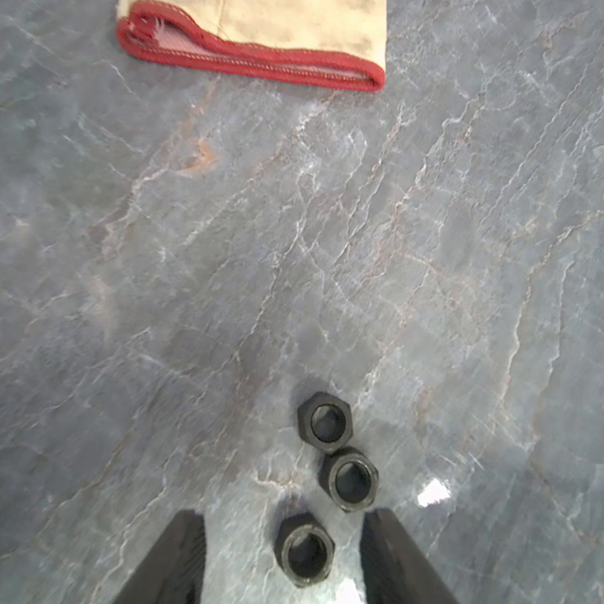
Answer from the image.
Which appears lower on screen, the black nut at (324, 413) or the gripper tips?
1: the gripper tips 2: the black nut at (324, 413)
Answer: 1
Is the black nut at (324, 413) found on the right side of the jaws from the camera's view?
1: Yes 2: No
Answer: 1
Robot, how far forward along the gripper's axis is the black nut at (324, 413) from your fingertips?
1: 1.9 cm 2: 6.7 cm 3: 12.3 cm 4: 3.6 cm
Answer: 2
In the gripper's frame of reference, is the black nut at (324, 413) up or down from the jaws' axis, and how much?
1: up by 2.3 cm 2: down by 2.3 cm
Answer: 2
